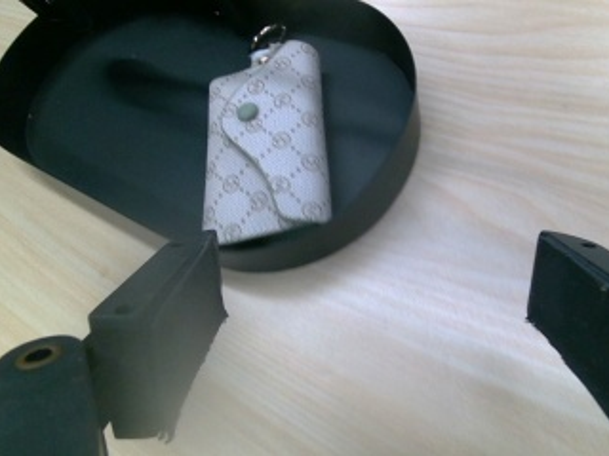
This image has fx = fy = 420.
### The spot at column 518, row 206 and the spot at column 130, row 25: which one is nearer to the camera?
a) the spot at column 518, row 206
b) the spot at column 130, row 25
a)

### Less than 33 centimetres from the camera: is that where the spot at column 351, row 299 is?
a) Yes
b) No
a)

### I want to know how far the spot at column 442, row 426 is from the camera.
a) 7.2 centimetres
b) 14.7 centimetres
b)

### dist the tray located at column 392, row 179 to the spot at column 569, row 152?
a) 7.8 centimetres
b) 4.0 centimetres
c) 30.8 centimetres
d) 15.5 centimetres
a)

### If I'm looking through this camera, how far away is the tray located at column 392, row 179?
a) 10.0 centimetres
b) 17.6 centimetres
b)

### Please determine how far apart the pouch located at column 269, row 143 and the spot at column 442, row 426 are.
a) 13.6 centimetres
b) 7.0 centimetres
a)

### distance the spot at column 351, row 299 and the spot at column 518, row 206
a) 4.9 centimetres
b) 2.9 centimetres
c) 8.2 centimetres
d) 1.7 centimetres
c)

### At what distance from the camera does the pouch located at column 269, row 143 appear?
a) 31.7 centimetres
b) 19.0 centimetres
b)

